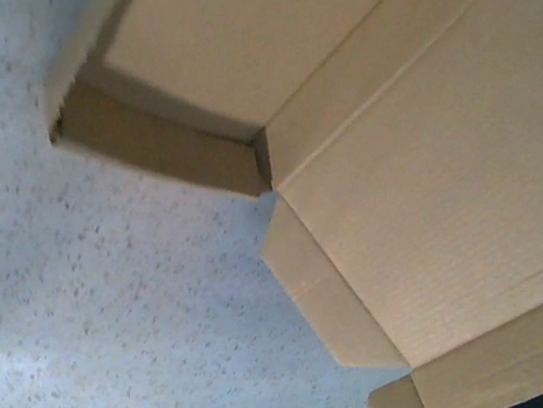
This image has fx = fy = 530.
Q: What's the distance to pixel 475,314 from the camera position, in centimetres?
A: 29.2 centimetres.
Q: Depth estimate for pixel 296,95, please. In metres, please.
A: 0.338 metres.
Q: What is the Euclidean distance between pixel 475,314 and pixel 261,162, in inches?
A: 6.3 inches.
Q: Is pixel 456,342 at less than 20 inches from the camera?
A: Yes.
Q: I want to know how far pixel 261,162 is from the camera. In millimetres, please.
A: 357 millimetres.
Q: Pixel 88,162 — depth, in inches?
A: 11.6 inches.
